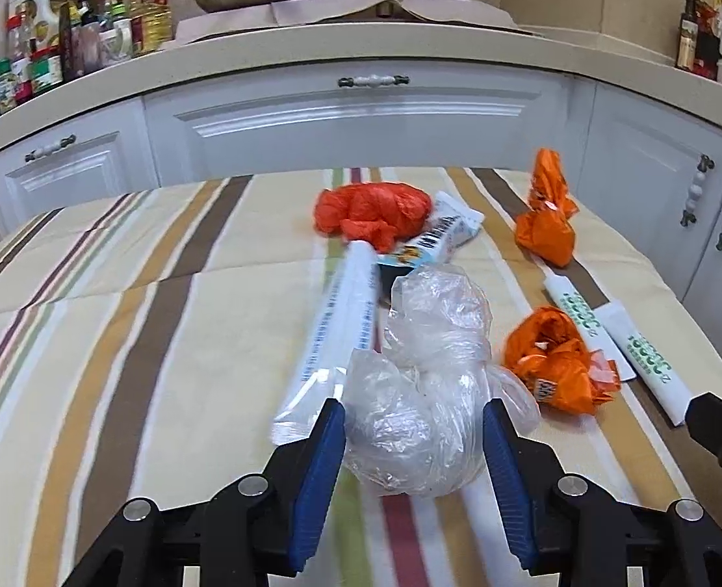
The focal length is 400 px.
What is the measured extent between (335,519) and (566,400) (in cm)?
11.0

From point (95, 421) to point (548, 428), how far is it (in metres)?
0.234

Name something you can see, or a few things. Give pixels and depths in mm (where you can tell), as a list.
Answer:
- striped table [90, 347]: 224 mm
- crumpled clear plastic bag [414, 399]
- long white packet [340, 321]: 198 mm

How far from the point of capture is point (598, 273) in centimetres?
26.0

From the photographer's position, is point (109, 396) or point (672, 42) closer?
point (109, 396)

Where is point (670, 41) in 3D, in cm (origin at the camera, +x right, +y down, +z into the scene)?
(75.4, -67.1, 63.8)

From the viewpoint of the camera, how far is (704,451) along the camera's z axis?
13.3 cm

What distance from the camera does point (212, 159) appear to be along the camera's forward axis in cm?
63.5

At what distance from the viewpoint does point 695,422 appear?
95mm

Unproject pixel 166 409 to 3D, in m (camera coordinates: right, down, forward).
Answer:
(-0.103, 0.058, 0.184)

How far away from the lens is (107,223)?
1.269ft

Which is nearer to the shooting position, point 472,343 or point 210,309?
point 472,343

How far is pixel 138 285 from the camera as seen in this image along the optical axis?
27.8 cm

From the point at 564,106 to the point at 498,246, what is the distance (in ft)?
1.965

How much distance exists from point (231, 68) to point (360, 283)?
515 mm

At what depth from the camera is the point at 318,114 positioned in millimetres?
625

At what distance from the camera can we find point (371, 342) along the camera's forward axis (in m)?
0.194

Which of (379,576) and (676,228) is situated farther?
(676,228)
